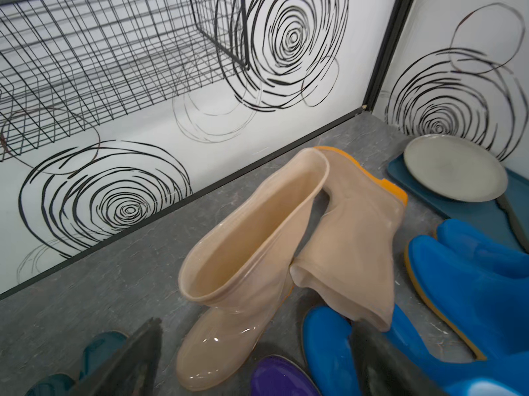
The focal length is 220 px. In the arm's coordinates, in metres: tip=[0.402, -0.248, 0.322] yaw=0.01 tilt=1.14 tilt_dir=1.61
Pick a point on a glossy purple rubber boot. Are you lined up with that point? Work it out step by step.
Glossy purple rubber boot: at (278, 378)
Spot straight below the gripper: (269, 367)
Error right in the picture ≈ 0.012 m
Error up in the picture ≈ -0.012 m
Picture right, in the arm's axes = (cos(yaw), sin(yaw)) = (cos(0.01), sin(0.01)) = (1.000, 0.010)
Picture up, in the arm's axes = (-sin(yaw), cos(yaw)) = (-0.010, 1.000)
Move = error right × picture right + error up × picture up = 0.012 × (1.000, 0.010) + (-0.012) × (-0.010, 1.000) = (0.012, -0.012) m
Goal = tip + move = (0.402, -0.248) + (0.012, -0.012) = (0.414, -0.260) m
Length of the move = √(0.012² + (-0.012)²) = 0.017 m
Lined up (within 0.02 m)? 0.017 < 0.02, so yes
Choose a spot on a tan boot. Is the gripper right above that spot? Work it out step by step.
Tan boot: at (234, 277)
Spot straight below the gripper: (269, 367)
Error right in the picture ≈ -0.020 m
Error up in the picture ≈ 0.039 m
Picture right, in the arm's axes = (cos(yaw), sin(yaw)) = (cos(0.01), sin(0.01)) = (1.000, 0.010)
Picture up, in the arm's axes = (-sin(yaw), cos(yaw)) = (-0.010, 1.000)
Move = error right × picture right + error up × picture up = -0.020 × (1.000, 0.010) + 0.039 × (-0.010, 1.000) = (-0.020, 0.039) m
Goal = tip + move = (0.402, -0.248) + (-0.020, 0.039) = (0.382, -0.209) m
Length of the move = √((-0.020)² + 0.039²) = 0.044 m
Lined up (within 0.02 m)? 0.044 ≥ 0.02, so no
